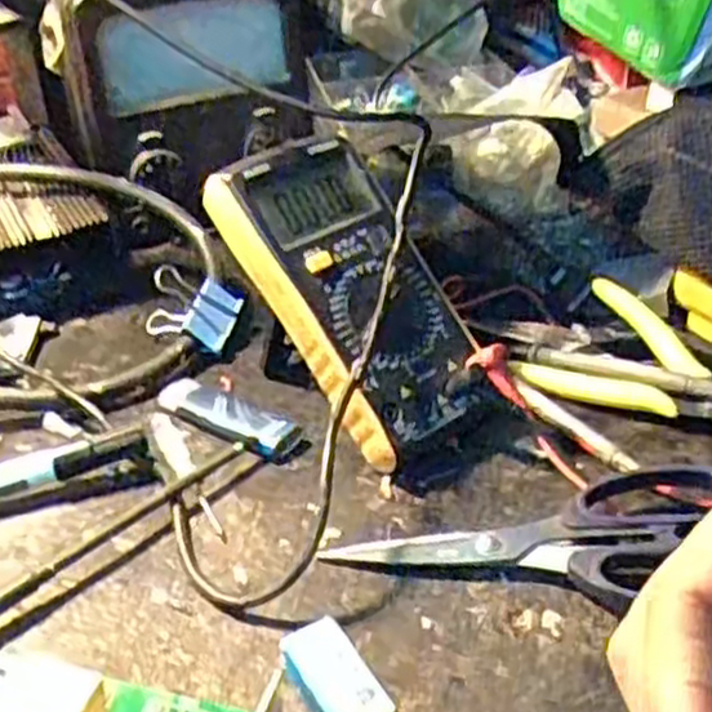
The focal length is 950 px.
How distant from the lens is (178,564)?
0.412 m

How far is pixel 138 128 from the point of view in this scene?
645 millimetres

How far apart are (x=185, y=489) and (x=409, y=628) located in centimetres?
12.8

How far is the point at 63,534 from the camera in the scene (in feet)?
1.429

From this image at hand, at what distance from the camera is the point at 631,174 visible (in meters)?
0.513

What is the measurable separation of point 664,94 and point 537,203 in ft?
0.484

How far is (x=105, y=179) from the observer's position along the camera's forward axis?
59.7 cm

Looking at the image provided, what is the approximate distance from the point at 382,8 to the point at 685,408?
0.317 meters

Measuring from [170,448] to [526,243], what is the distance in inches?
9.42

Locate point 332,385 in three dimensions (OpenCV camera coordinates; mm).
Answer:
(-11, 14, 454)

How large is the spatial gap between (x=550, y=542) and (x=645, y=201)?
0.702 ft

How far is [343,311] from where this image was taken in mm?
458

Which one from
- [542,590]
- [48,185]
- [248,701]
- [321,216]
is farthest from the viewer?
[48,185]

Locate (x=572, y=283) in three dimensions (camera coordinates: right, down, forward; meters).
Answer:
(0.128, -0.043, 0.561)

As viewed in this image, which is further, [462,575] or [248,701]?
[462,575]

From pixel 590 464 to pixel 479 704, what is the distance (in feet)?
0.481

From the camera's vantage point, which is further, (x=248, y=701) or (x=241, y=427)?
(x=241, y=427)

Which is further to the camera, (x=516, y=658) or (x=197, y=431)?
(x=197, y=431)

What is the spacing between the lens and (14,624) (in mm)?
388

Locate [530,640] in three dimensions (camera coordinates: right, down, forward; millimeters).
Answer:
(68, 110, 375)

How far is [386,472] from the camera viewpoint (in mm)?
451

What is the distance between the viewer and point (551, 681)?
1.176 ft

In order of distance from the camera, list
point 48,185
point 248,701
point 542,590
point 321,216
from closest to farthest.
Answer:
point 248,701, point 542,590, point 321,216, point 48,185
